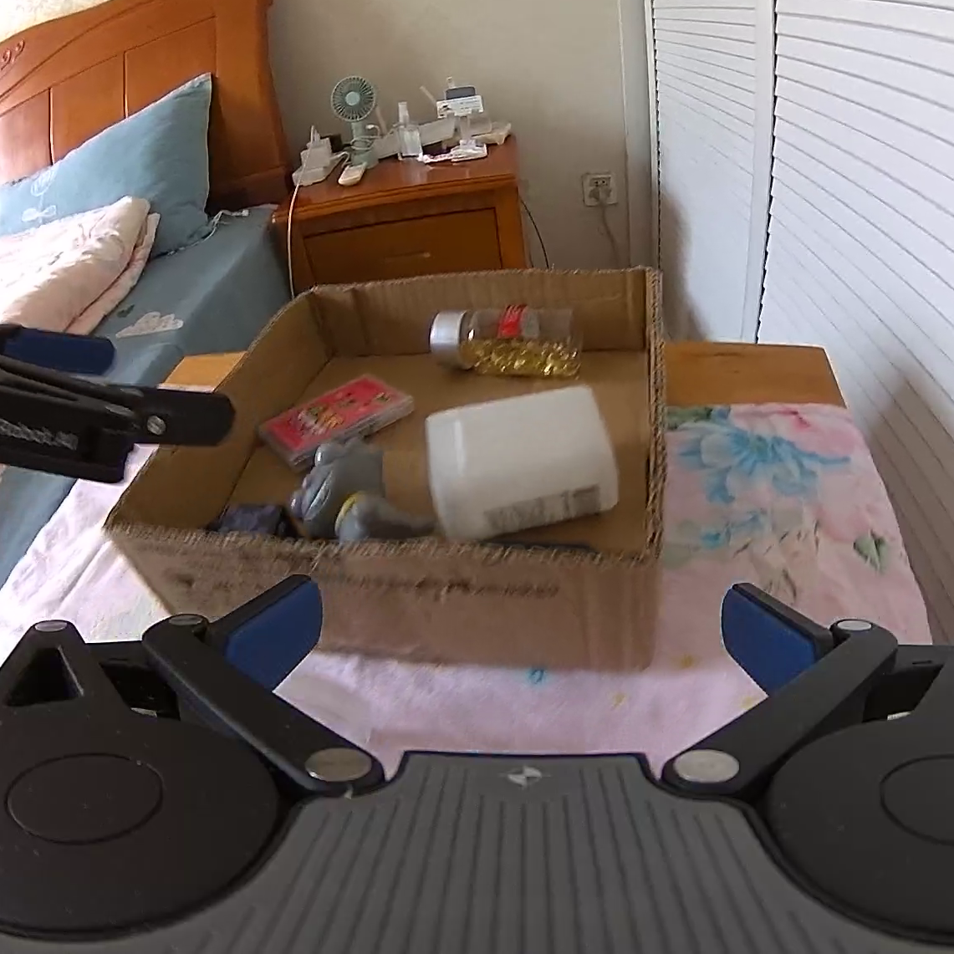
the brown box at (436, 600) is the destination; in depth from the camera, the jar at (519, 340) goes closer
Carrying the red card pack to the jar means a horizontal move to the right in the frame.
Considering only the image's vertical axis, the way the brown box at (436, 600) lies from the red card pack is down.
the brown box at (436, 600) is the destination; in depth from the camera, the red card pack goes closer
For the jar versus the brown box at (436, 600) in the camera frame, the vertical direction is up.
